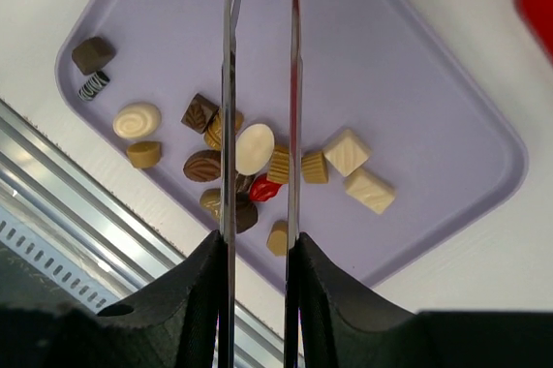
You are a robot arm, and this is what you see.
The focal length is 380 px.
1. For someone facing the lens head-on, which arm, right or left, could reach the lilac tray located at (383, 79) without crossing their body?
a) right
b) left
b)
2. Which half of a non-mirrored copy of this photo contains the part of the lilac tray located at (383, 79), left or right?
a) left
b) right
b)
